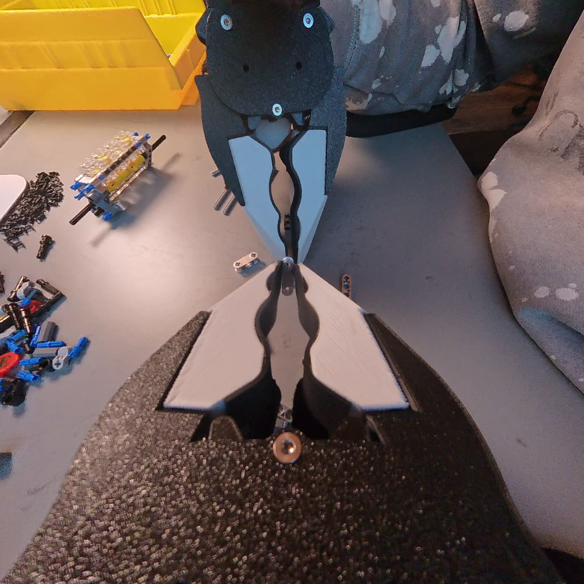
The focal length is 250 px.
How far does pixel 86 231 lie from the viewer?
24.6 centimetres

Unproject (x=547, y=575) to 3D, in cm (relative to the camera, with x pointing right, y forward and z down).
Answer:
(4.1, 4.0, 4.6)

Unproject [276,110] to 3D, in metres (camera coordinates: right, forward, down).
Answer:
(-0.010, 0.149, -0.110)

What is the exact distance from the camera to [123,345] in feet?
0.613

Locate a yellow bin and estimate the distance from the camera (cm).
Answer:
(95, 53), 29.8 cm

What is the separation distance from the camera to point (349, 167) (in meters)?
0.287

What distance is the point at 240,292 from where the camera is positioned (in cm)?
10.8

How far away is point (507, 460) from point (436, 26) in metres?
0.368

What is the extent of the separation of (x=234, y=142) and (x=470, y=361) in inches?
8.61

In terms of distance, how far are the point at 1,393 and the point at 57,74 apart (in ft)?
1.311

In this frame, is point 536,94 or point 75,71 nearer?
point 75,71

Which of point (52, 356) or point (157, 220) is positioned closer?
point (52, 356)

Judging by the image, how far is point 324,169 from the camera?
6.83 inches

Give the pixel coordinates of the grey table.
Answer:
(395,221)

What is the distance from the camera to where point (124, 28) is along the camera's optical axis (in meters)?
0.275

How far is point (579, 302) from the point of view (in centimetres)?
15.2

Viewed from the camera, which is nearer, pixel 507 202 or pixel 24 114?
pixel 507 202

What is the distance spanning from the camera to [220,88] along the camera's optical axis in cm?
13.9

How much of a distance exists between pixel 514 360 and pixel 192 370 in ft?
0.702
